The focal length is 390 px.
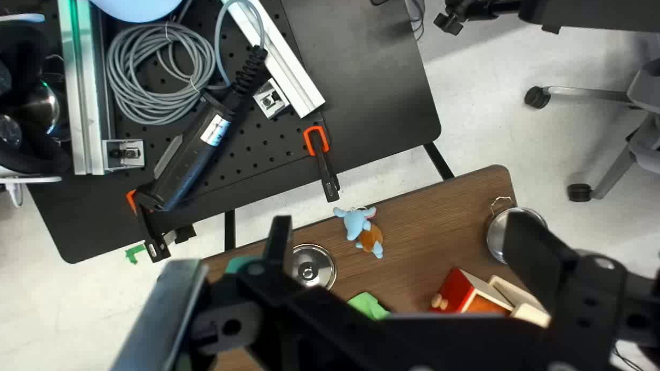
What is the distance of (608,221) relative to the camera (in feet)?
4.357

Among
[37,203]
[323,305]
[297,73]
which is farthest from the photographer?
[37,203]

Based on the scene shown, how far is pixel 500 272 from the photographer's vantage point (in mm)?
682

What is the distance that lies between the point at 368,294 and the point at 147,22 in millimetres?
542

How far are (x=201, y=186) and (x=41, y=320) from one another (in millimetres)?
1395

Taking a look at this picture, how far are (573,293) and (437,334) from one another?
37mm

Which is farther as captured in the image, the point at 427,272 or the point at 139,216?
the point at 427,272

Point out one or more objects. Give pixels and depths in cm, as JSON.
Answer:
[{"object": "partly hidden chest drawer", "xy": [456, 291], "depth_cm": 62.6}, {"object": "toy", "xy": [356, 223], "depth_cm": 60.8}]

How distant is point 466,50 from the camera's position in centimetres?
125.7

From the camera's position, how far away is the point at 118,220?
2.019ft

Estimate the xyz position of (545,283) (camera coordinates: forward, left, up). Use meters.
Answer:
(0.134, -0.074, -0.034)

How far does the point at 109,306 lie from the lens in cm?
150.7

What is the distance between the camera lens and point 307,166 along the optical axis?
0.593m

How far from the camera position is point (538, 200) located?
133.2 cm

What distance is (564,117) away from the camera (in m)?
1.280

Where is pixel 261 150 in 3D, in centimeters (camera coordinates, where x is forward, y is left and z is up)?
(58.1, 10.1, 5.1)

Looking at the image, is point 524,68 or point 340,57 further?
point 524,68

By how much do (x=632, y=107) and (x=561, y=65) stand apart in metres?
0.270
